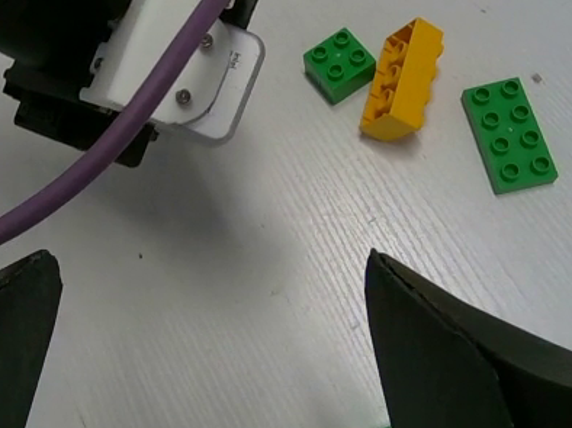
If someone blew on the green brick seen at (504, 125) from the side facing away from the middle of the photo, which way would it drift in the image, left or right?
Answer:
left
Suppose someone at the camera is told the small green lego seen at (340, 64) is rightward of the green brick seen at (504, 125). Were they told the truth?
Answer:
no
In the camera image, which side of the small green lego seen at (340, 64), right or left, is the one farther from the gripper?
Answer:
right
